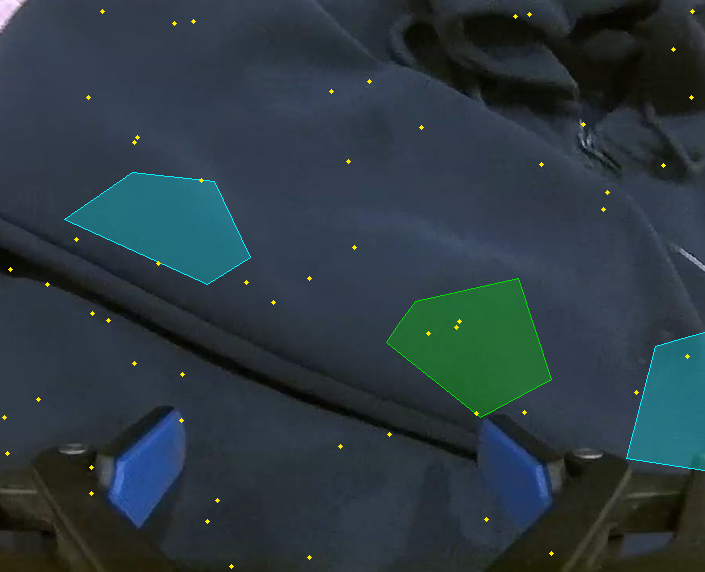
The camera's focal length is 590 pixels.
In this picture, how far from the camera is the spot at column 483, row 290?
220 millimeters
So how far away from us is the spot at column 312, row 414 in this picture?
186 millimeters
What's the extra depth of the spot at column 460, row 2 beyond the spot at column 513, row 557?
176 millimeters
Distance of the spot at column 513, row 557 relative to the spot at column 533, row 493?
39 millimeters
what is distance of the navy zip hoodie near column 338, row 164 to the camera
225 millimeters
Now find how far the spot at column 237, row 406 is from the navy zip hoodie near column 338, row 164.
101 millimeters
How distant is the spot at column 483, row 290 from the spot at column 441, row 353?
34 millimeters
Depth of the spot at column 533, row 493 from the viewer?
103 millimeters
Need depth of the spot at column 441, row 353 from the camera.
204 millimeters
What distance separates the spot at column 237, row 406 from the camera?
179 millimeters
